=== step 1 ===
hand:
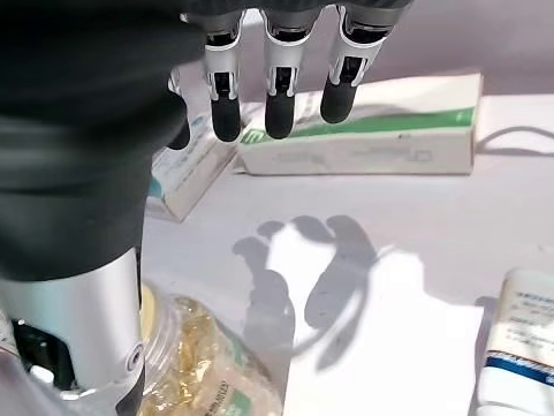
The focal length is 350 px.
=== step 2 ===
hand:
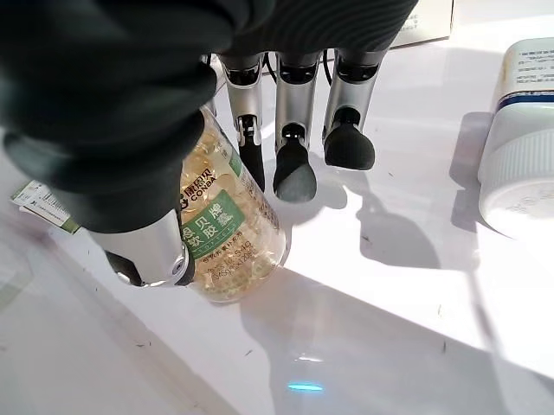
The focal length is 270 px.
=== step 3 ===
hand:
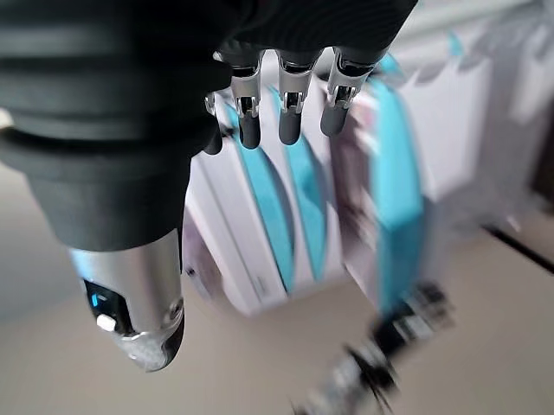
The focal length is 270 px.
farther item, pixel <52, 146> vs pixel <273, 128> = pixel <273, 128>
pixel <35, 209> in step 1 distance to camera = 46 mm
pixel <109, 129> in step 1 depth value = 45 mm
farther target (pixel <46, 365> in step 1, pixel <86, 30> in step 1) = pixel <46, 365> in step 1
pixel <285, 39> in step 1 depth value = 104 mm
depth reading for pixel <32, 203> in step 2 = 200 mm
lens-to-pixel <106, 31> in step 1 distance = 40 mm
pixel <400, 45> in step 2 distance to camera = 189 mm
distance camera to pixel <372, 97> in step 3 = 433 mm
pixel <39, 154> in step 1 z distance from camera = 42 mm
